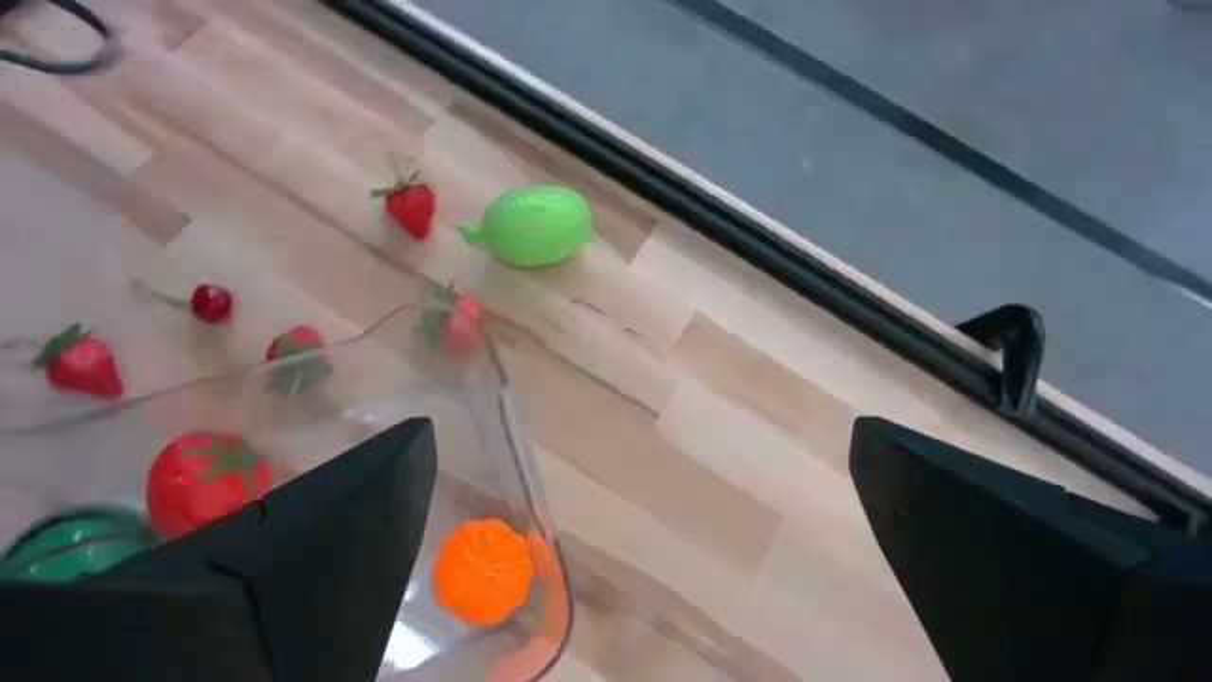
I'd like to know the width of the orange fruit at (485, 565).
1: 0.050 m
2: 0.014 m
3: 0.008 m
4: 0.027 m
1
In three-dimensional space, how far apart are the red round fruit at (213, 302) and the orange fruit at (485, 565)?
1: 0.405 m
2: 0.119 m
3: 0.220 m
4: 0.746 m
3
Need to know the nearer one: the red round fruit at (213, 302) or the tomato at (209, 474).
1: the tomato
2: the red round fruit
1
